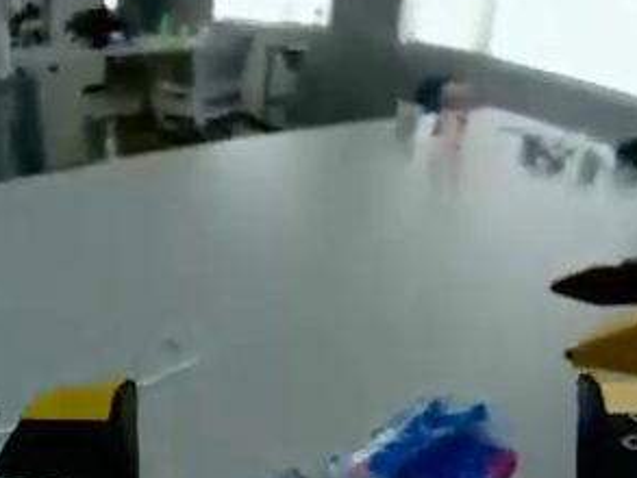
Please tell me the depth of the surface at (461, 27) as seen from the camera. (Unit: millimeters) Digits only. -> 2240
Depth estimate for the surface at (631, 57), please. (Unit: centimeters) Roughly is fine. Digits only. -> 163
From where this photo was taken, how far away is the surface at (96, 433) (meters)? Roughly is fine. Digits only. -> 0.08
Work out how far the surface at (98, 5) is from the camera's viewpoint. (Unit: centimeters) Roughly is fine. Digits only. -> 445
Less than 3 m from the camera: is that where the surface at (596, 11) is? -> Yes.
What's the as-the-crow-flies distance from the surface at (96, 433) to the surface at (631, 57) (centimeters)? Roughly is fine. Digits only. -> 228
